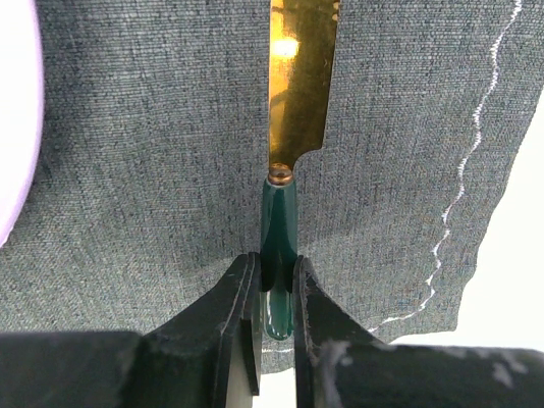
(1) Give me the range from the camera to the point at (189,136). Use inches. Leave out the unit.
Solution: 5.0
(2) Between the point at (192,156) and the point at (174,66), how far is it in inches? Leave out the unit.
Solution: 1.1
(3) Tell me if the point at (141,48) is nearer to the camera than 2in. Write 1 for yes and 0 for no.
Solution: 0
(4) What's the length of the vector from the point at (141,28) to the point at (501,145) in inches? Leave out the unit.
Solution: 5.3
